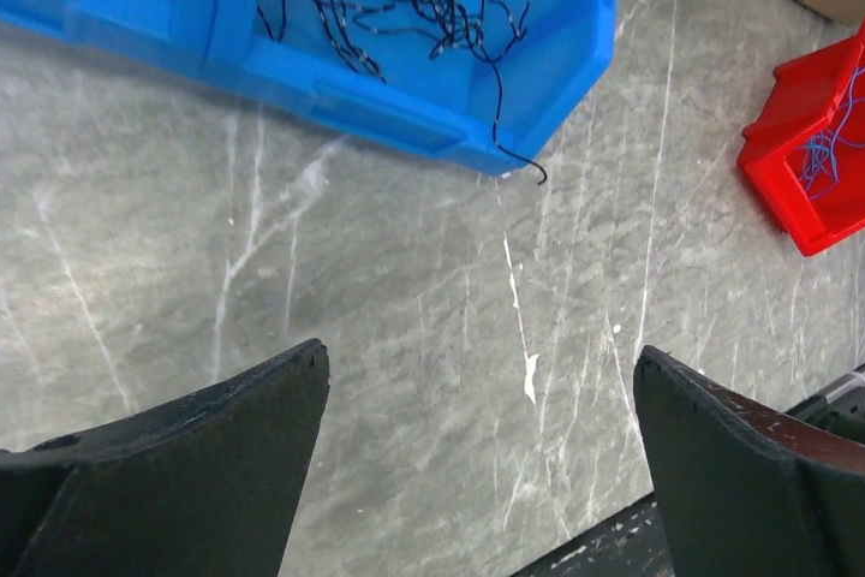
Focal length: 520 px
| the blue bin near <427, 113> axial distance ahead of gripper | 14 centimeters |
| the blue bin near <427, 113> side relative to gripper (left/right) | left |
